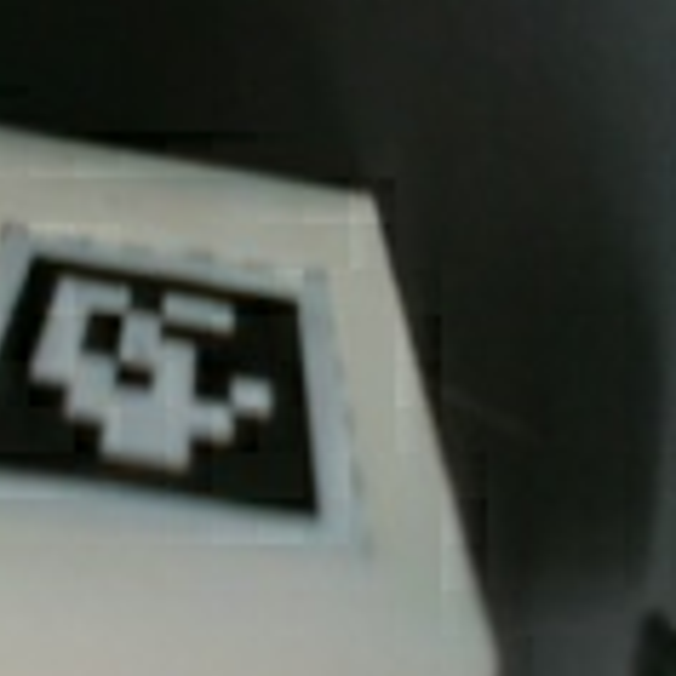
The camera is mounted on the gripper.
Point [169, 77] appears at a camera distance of 9.0 centimetres.
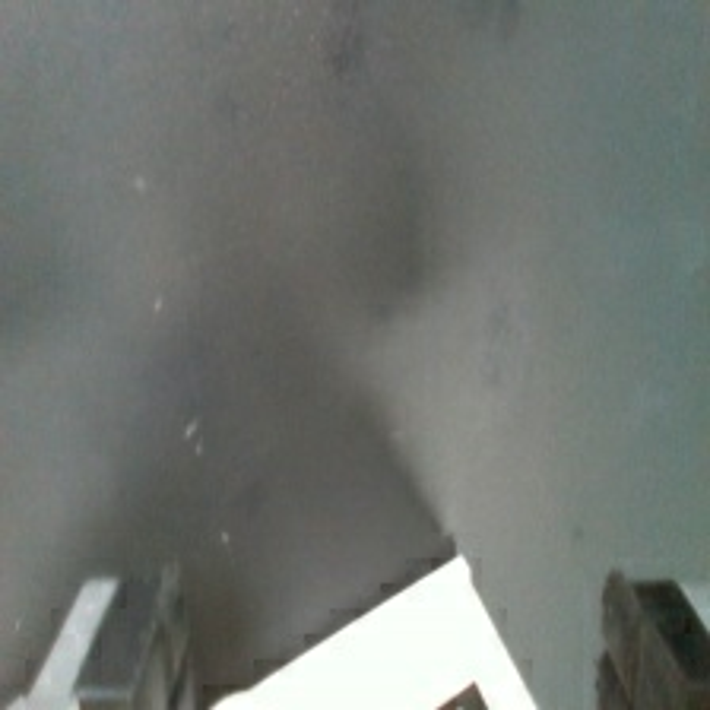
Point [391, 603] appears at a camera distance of 12.3 centimetres.
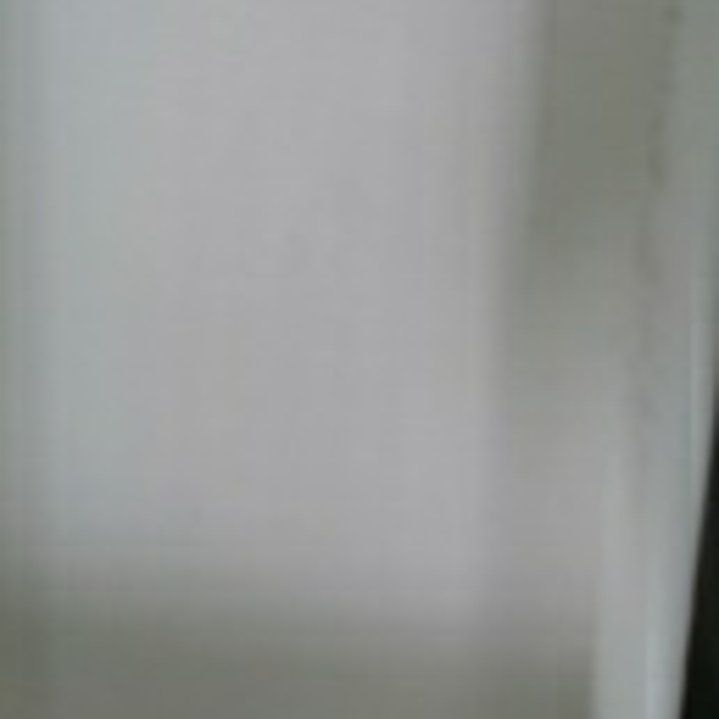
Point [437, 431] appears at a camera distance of 21.8 centimetres.
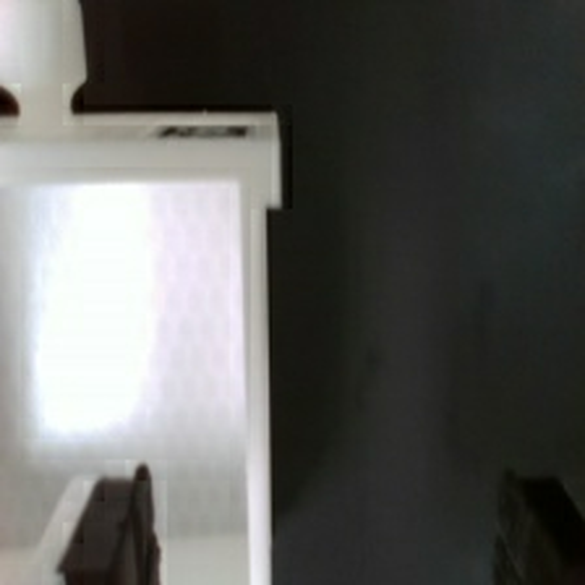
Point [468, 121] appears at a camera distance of 12.9 centimetres.
